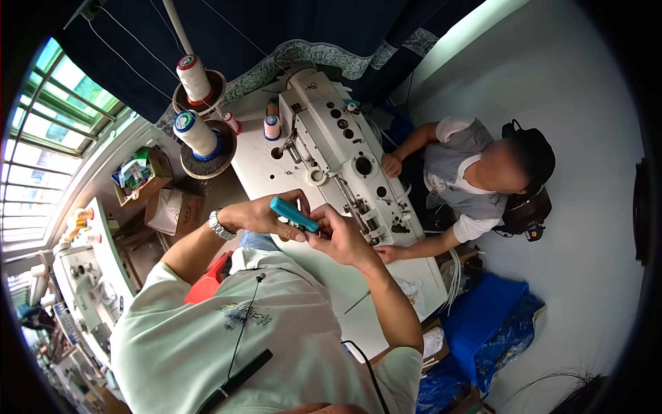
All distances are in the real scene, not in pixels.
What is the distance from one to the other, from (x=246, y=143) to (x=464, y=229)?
0.86 metres

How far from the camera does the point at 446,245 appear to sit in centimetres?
77.0

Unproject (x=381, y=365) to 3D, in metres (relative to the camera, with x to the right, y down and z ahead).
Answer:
(0.105, 0.294, 0.321)

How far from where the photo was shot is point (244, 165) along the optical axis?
2.236 feet

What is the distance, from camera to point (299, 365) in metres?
0.22

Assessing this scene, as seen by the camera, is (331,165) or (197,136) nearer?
(197,136)

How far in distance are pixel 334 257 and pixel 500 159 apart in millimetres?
506

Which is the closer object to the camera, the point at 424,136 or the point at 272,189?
the point at 272,189

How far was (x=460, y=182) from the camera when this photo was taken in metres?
0.67

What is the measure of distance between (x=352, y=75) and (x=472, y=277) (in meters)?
1.52

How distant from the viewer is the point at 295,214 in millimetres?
334

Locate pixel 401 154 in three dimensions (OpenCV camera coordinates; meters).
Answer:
(0.296, -0.232, 0.785)

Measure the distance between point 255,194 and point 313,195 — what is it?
7.91 inches

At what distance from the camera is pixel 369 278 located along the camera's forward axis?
38.2 cm

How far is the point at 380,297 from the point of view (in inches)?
14.91

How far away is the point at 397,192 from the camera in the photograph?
802 millimetres

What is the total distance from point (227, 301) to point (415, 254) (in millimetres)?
697

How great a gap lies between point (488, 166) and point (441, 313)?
122.6cm

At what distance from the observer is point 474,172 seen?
0.58 m

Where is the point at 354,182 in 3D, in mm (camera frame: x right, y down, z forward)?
(76, -80, 561)

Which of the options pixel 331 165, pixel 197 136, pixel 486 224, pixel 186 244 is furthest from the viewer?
pixel 486 224

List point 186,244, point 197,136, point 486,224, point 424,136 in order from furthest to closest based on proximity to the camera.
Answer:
point 424,136, point 486,224, point 186,244, point 197,136

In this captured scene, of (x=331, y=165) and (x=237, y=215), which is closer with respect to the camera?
(x=237, y=215)
